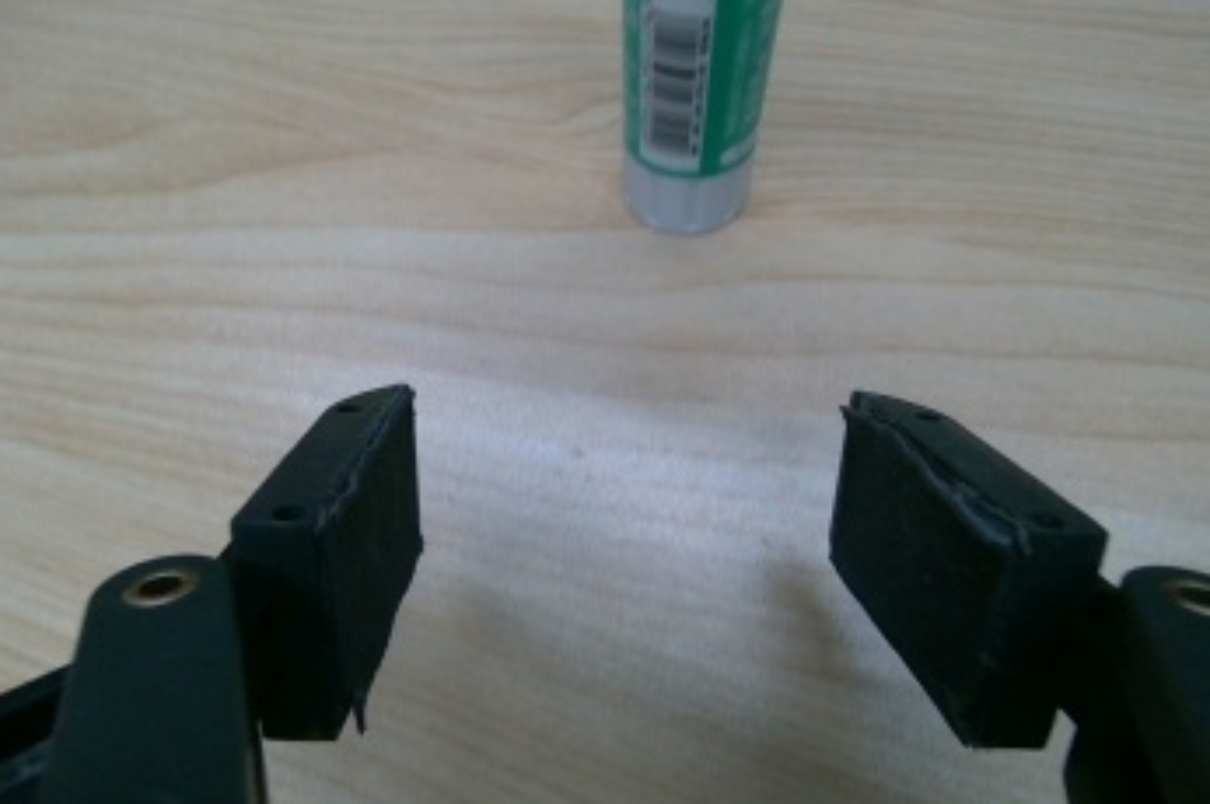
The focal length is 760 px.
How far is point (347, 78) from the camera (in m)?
0.18
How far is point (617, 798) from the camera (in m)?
0.10
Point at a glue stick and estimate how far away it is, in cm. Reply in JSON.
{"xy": [697, 43], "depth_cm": 11.3}
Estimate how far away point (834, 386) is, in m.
0.13
